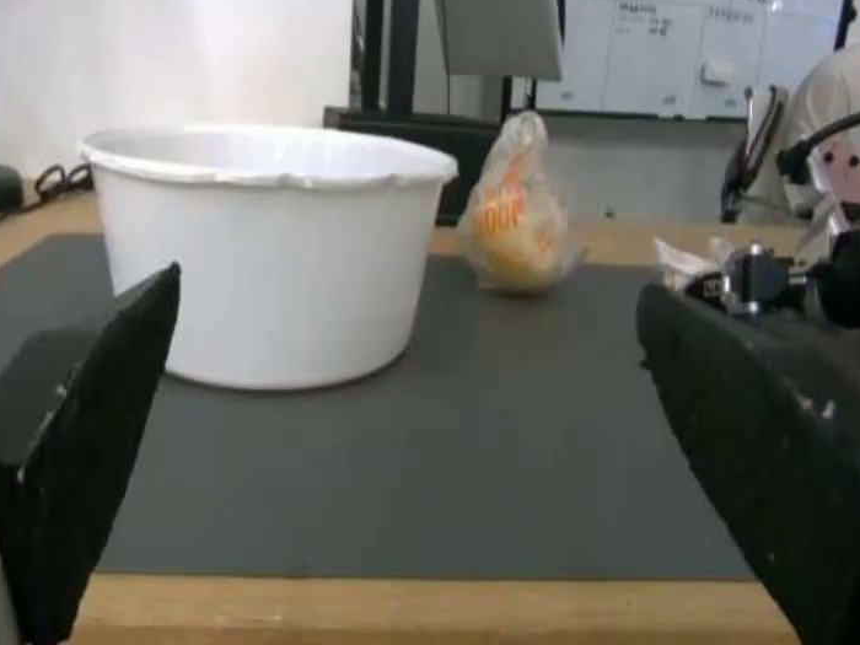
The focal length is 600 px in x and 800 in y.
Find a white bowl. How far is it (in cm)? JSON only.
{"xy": [297, 229], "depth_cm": 28.3}
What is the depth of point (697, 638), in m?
0.208
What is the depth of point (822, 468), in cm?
7.7
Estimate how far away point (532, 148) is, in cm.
46.5
